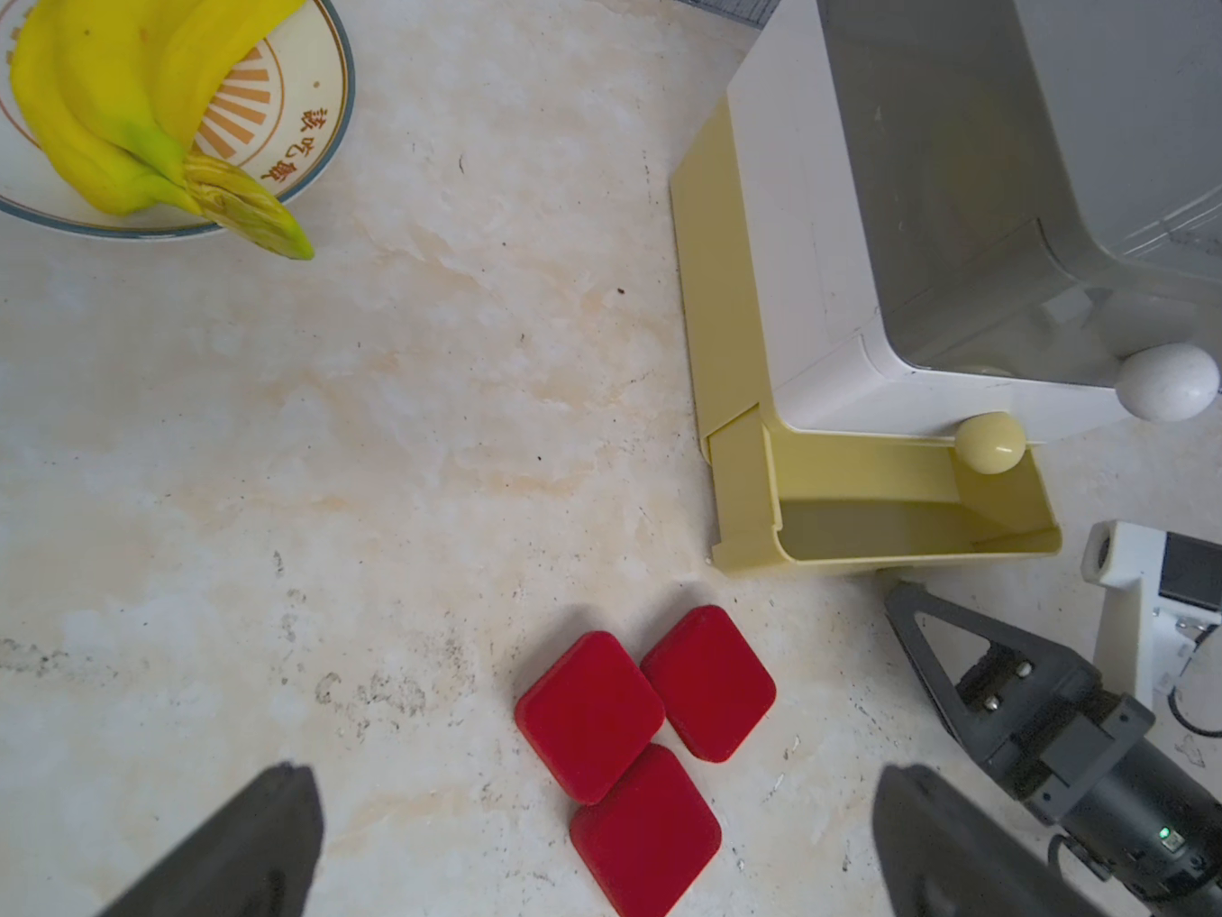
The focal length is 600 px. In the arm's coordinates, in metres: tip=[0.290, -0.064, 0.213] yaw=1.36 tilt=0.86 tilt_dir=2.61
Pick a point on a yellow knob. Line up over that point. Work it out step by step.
Yellow knob: at (993, 435)
Where the gripper would land: (427, 706)
Error right in the image: about 0.236 m
Error up in the image: about 0.110 m
Image right, in the arm's axes = (cos(yaw), sin(yaw)) = (cos(1.36), sin(1.36)) = (0.209, 0.978)
Image up, in the arm's axes = (-sin(yaw), cos(yaw)) = (-0.978, 0.209)
Move = error right * image right + error up * image up = 0.236 * (0.209, 0.978) + 0.110 * (-0.978, 0.209) = (-0.058, 0.254) m
New position = tip + move = (0.290, -0.064) + (-0.058, 0.254) = (0.232, 0.190) m
Distance to move = sqrt((-0.058)^2 + 0.254^2) = 0.261 m
Lined up to begin with (within 0.02 m)? 0.261 >= 0.02, so no
